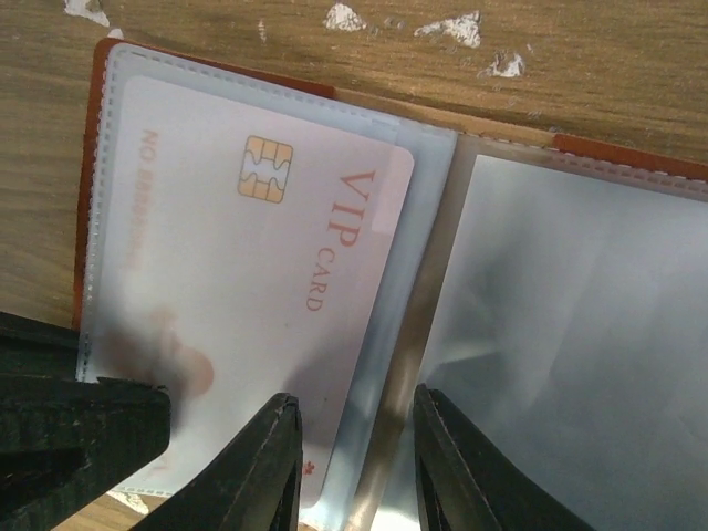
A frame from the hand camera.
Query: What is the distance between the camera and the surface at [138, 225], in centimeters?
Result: 8.4 centimeters
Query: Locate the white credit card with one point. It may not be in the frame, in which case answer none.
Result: [243, 277]
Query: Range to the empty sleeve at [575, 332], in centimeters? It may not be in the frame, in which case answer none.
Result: 8.5 centimeters
